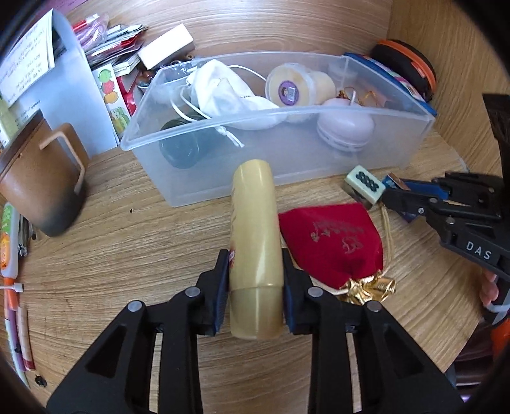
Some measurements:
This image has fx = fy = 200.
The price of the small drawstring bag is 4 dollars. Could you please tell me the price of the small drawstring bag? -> The small drawstring bag costs 4 dollars.
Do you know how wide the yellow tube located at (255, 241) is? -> approximately 2.7 cm
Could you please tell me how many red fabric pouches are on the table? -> There is one red fabric pouch on the table.
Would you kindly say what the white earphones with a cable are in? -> The white cable is in the clear plastic container.
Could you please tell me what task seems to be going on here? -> Gripping a beige cylinder
